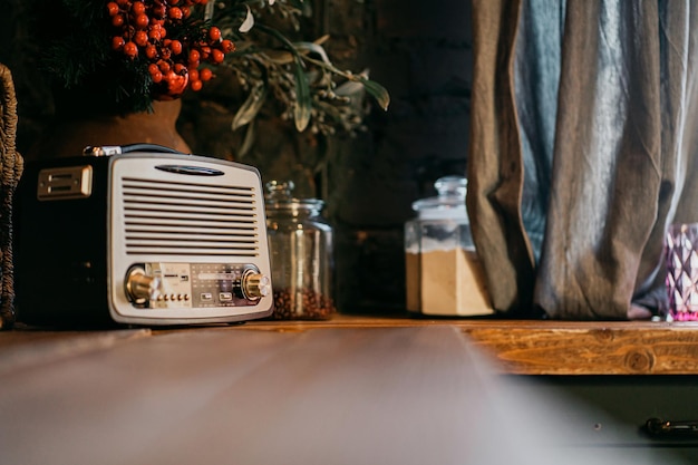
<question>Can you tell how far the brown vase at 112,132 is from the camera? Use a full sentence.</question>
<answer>The brown vase at 112,132 has a depth from the camera of 1.46 metres.</answer>
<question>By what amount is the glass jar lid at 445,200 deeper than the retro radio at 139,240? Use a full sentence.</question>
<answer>The offset in depth of the glass jar lid at 445,200 relative to the retro radio at 139,240 is 0.37 metres.</answer>
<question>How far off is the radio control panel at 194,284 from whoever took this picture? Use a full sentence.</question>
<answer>In camera coordinates, the radio control panel at 194,284 has a depth of 1.31 metres.</answer>
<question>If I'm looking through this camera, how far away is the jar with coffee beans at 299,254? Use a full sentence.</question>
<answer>The distance between the lens and the jar with coffee beans at 299,254 is 1.56 metres.</answer>
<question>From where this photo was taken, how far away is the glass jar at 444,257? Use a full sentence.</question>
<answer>Measured from the camera, the glass jar at 444,257 is 1.58 metres away.</answer>
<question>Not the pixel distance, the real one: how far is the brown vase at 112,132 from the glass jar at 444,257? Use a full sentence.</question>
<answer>The actual distance between the brown vase at 112,132 and the glass jar at 444,257 is close to 0.46 metres.</answer>
